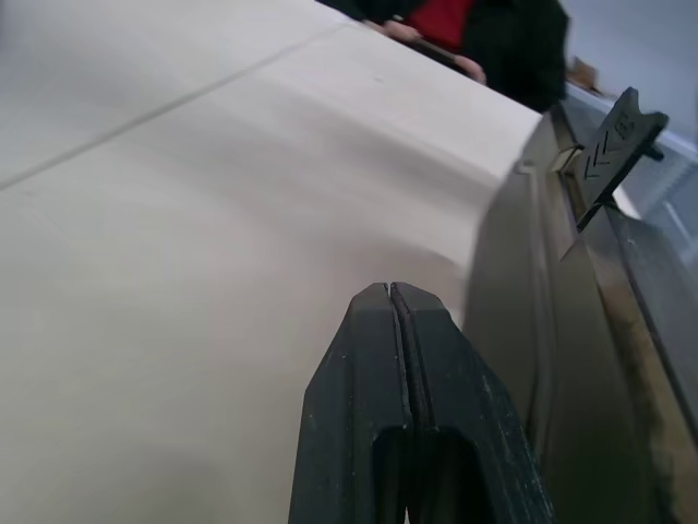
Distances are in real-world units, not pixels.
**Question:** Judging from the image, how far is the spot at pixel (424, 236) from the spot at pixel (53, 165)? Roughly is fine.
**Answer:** Approximately 18 centimeters

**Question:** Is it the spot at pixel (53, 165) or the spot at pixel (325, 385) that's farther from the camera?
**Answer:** The spot at pixel (53, 165)

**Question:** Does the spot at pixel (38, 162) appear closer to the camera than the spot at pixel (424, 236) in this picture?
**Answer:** Yes

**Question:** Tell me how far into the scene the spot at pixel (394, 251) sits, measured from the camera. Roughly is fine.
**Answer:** Approximately 22 centimeters

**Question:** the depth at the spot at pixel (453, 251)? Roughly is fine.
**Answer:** Approximately 24 centimeters

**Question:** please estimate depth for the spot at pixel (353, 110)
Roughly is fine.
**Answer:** Approximately 35 centimeters

